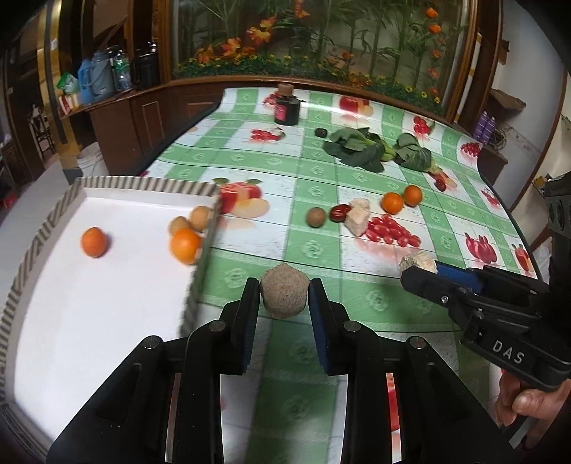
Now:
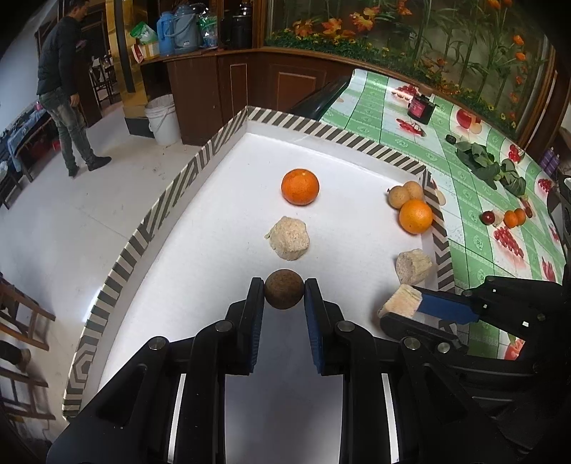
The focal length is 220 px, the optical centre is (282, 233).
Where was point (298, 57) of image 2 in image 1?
[202, 85]
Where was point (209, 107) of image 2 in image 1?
[130, 150]
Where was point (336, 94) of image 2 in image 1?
[192, 125]
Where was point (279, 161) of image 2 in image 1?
[98, 219]
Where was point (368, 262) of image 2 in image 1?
[133, 298]
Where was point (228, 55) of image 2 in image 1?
[140, 96]
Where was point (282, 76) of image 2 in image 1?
[191, 107]
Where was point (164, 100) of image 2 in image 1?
[93, 149]
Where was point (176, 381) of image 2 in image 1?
on the gripper
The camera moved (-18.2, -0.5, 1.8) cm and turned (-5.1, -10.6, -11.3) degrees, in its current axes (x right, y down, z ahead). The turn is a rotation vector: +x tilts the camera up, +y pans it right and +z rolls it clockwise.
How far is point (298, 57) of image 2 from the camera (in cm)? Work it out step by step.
Match in image 1: (202, 85)
Lens distortion: too large to triangulate
Depth by eye ≈ 94.4 cm
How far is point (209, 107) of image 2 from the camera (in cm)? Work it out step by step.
Match in image 1: (130, 150)
Lens distortion: too large to triangulate
Depth by eye ≈ 122.0 cm
